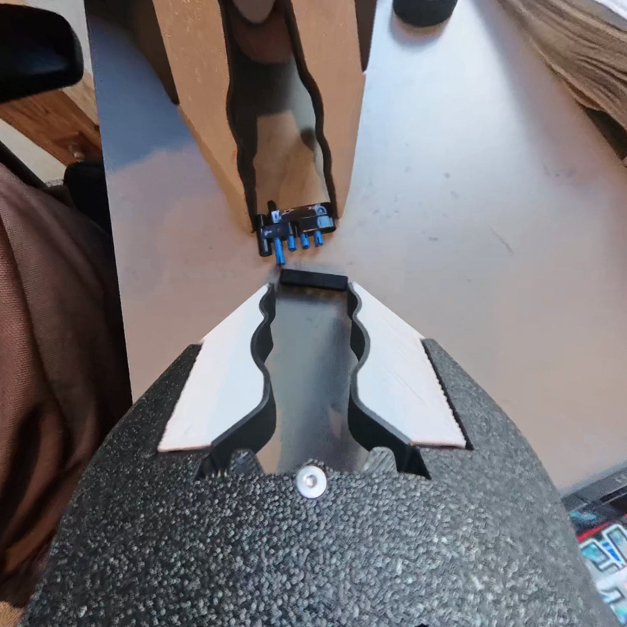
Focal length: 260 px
pixel column 94, row 185 camera depth:
12 in.
range pixel column 8, row 309 to pixel column 94, row 316:
2 in.
Euclidean distance pixel column 590, row 32 to pixel column 465, row 218:
5 in.
pixel column 465, row 218 depth from viewpoint:
6 in.
distance camera to pixel column 36, row 19:
9 in.
